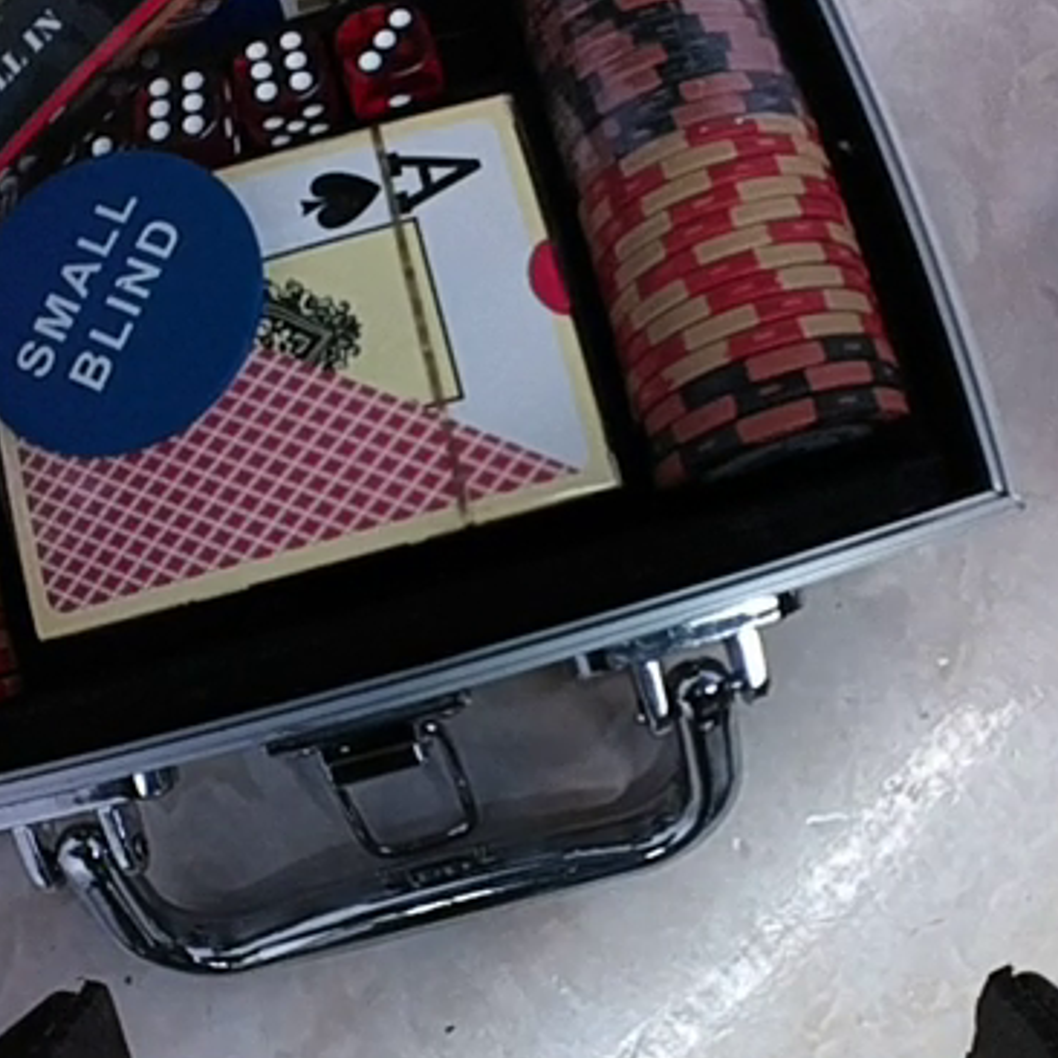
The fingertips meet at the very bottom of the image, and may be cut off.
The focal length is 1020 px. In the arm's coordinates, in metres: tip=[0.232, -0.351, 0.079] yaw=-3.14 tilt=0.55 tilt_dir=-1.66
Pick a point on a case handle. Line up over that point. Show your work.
Case handle: at (102, 862)
Where the gripper would land: (520, 901)
Gap right in the image ≈ -0.062 m
Gap up in the image ≈ 0.009 m
Image right, in the arm's axes = (cos(yaw), sin(yaw)) = (cos(-3.14), sin(-3.14)) = (-1.000, -0.002)
Image up, in the arm's axes = (-sin(yaw), cos(yaw)) = (0.002, -1.000)
Move = gap right * image right + gap up * image up = -0.062 * (-1.000, -0.002) + 0.009 * (0.002, -1.000) = (0.062, -0.009) m
Target = tip + move = (0.232, -0.351) + (0.062, -0.009) = (0.294, -0.360) m
Distance to move = sqrt(0.062^2 + (-0.009)^2) = 0.063 m
Lined up before the move (within 0.02 m)? 0.063 >= 0.02, so no
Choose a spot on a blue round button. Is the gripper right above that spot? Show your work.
Blue round button: at (114, 307)
Where the gripper would land: (520, 901)
Gap right in the image ≈ -0.059 m
Gap up in the image ≈ 0.091 m
Image right, in the arm's axes = (cos(yaw), sin(yaw)) = (cos(-3.14), sin(-3.14)) = (-1.000, -0.002)
Image up, in the arm's axes = (-sin(yaw), cos(yaw)) = (0.002, -1.000)
Move = gap right * image right + gap up * image up = -0.059 * (-1.000, -0.002) + 0.091 * (0.002, -1.000) = (0.059, -0.091) m
Target = tip + move = (0.232, -0.351) + (0.059, -0.091) = (0.291, -0.442) m
Distance to move = sqrt(0.059^2 + (-0.091)^2) = 0.108 m
Lined up (within 0.02 m)? 0.108 >= 0.02, so no
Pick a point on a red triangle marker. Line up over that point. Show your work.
Red triangle marker: at (18, 18)
Where the gripper would land: (520, 901)
Gap right in the image ≈ -0.078 m
Gap up in the image ≈ 0.139 m
Image right, in the arm's axes = (cos(yaw), sin(yaw)) = (cos(-3.14), sin(-3.14)) = (-1.000, -0.002)
Image up, in the arm's axes = (-sin(yaw), cos(yaw)) = (0.002, -1.000)
Move = gap right * image right + gap up * image up = -0.078 * (-1.000, -0.002) + 0.139 * (0.002, -1.000) = (0.078, -0.139) m
Target = tip + move = (0.232, -0.351) + (0.078, -0.139) = (0.310, -0.490) m
Distance to move = sqrt(0.078^2 + (-0.139)^2) = 0.159 m
Lined up before the move (within 0.02 m)? 0.159 >= 0.02, so no
